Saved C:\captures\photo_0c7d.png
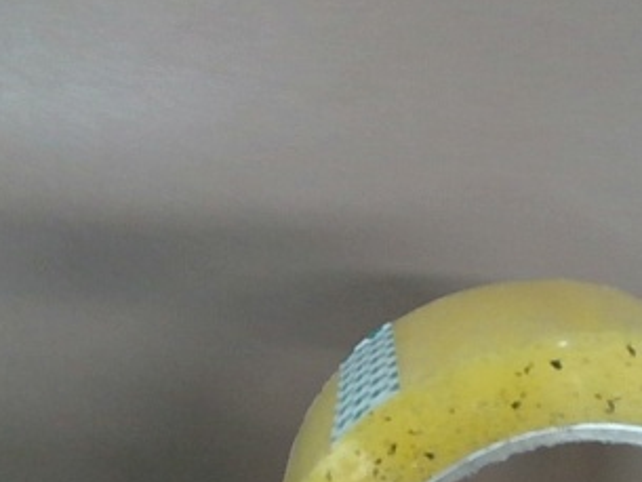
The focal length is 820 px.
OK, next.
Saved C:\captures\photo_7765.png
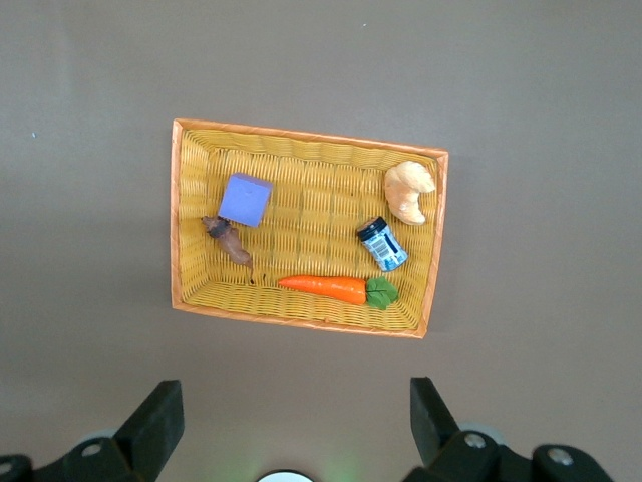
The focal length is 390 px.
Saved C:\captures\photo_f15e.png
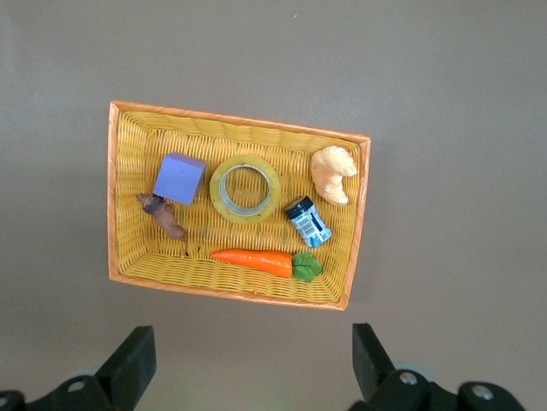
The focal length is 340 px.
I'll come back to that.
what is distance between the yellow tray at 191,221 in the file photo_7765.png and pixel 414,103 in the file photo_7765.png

Approximately 38.7 centimetres

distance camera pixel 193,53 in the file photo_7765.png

Approximately 59.2 centimetres

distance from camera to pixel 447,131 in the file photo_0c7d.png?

Approximately 26.8 centimetres

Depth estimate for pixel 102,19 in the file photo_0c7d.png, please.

Approximately 29.8 centimetres

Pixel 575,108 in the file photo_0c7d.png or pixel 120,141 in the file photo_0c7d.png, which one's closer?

Pixel 575,108 in the file photo_0c7d.png

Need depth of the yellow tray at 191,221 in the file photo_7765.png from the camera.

Approximately 59.3 centimetres

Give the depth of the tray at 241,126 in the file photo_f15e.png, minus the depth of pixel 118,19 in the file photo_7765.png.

-8.0 centimetres

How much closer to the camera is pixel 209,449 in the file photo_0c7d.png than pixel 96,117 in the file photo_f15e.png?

27.2 centimetres

